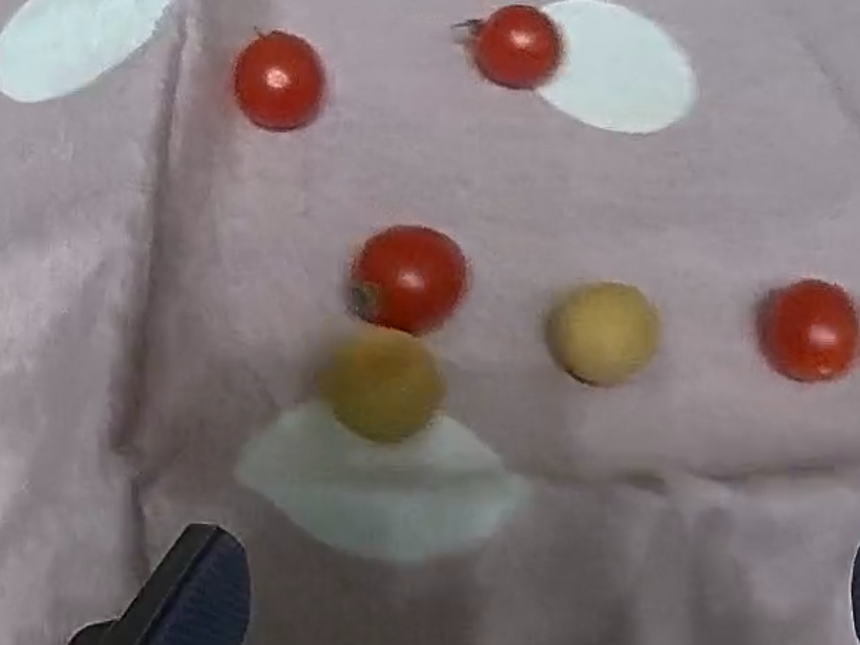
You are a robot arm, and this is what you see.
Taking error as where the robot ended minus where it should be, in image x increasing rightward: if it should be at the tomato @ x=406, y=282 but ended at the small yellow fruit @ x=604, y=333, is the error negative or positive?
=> Positive
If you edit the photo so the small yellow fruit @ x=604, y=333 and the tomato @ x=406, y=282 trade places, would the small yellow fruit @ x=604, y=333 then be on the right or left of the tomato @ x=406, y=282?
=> Left
